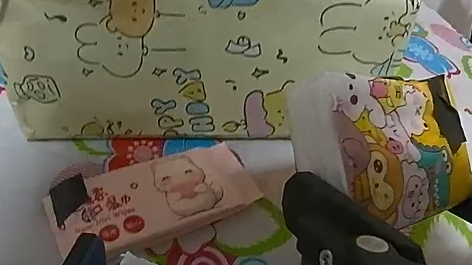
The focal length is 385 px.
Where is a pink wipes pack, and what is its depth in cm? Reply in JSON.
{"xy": [152, 198], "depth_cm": 16.3}
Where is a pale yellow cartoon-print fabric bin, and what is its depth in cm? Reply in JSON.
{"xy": [196, 43], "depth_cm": 15.6}
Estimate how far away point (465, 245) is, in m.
0.166
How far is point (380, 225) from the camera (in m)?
0.079
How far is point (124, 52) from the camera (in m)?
0.155
